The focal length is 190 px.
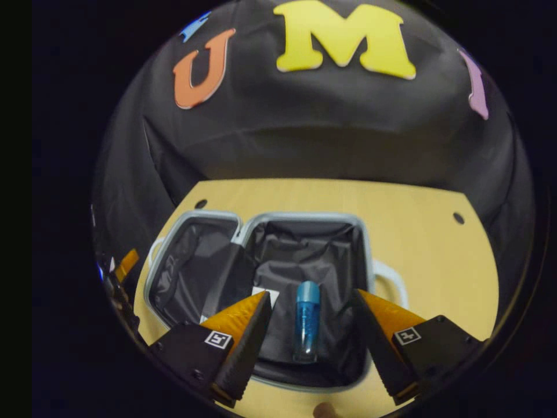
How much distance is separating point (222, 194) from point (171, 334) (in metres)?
0.506

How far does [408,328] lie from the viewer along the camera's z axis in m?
0.061

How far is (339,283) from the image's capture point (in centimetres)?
27.6

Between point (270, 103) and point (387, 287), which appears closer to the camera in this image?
point (387, 287)

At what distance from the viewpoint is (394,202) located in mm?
448

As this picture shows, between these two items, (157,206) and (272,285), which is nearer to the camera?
(272,285)

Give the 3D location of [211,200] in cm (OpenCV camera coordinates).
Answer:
(-19.6, -3.2, 53.4)

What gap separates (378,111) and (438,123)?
0.692ft

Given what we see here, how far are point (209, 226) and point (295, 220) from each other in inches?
8.34

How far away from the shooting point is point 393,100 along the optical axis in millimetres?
373

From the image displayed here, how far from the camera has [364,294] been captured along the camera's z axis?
12.5cm

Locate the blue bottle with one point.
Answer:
[306,325]

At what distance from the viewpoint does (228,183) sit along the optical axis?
59.5cm

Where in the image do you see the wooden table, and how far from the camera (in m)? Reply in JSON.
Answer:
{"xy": [432, 255], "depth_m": 0.300}

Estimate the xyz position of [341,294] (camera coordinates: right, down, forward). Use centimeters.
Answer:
(9.6, 15.2, 25.9)

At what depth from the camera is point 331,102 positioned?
1.374 ft

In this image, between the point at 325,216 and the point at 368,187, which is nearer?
the point at 325,216

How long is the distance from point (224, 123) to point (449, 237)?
0.674m

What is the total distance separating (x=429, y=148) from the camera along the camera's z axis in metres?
0.445
